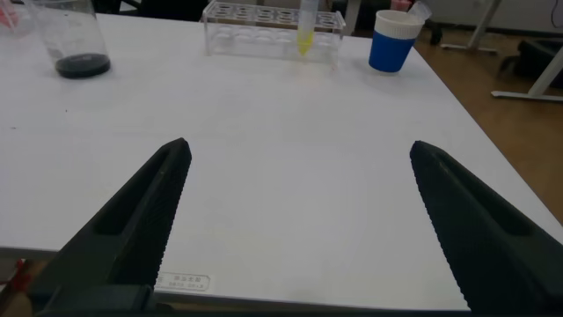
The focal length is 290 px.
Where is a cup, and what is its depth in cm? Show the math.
Pixel: (399, 25)
Opposite edges: (373, 38), (412, 45)
Size in the image = sqrt((412 - 373)^2 + (45 - 38)^2) = 40 px
True size: about 6.3 cm
Depth = focal length * true size / size in the image = 290 * 6.3 / 40 = 45.7 cm
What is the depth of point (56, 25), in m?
0.376
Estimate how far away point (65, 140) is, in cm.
32.3
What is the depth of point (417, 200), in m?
0.292
